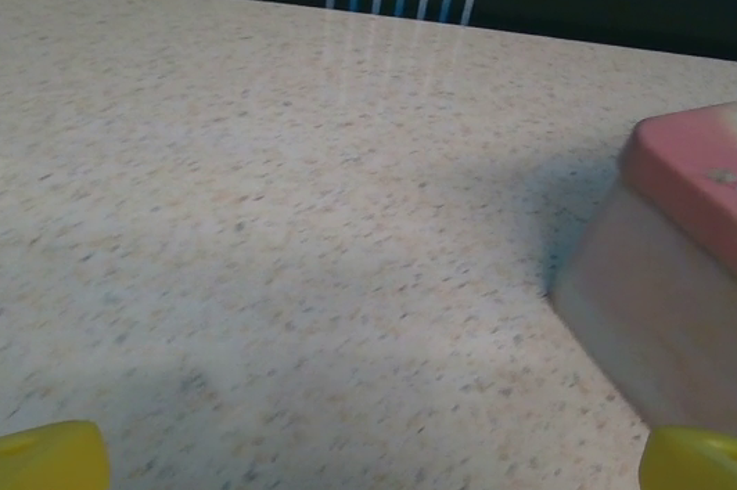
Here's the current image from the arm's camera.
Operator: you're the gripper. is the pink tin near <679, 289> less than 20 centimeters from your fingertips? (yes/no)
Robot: Yes
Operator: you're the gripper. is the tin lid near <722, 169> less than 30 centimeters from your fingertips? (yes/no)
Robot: Yes
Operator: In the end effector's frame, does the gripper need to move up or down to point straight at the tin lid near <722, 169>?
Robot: Up
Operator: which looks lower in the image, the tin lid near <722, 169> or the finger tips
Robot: The finger tips
